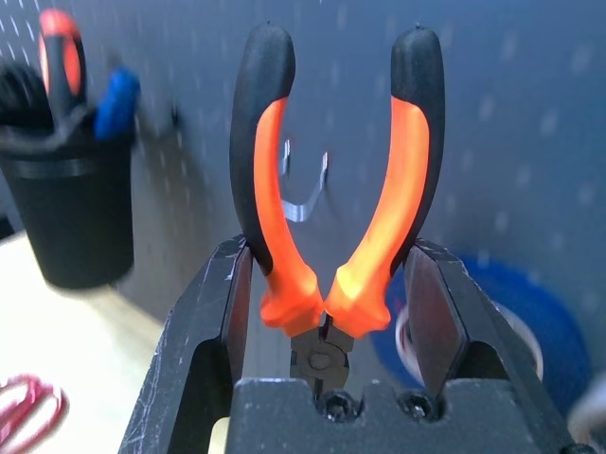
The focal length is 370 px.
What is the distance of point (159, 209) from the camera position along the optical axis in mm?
355

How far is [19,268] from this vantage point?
568 mm

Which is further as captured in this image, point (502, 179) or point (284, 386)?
point (502, 179)

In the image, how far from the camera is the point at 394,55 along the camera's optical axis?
0.103 metres

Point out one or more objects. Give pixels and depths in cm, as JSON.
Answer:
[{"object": "orange-and-black-handled pliers", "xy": [403, 168], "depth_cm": 11.4}]

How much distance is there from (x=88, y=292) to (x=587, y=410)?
12.02 inches

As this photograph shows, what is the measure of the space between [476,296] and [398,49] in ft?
0.229

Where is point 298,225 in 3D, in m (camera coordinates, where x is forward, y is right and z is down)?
(0.260, 0.000, -0.001)

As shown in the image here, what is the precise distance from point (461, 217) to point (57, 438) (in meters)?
0.435

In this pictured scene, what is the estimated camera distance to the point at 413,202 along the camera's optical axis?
11.8 centimetres

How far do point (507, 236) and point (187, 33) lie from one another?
0.717ft

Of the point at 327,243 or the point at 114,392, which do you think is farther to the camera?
the point at 114,392

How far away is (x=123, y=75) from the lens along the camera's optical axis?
231 mm

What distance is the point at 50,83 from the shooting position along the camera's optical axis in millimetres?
239

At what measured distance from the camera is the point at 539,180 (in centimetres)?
16.4

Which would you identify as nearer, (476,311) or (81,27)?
(476,311)

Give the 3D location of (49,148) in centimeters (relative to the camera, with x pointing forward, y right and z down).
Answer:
(20.5, -13.7, -4.3)

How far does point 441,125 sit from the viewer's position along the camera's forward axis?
0.109 meters
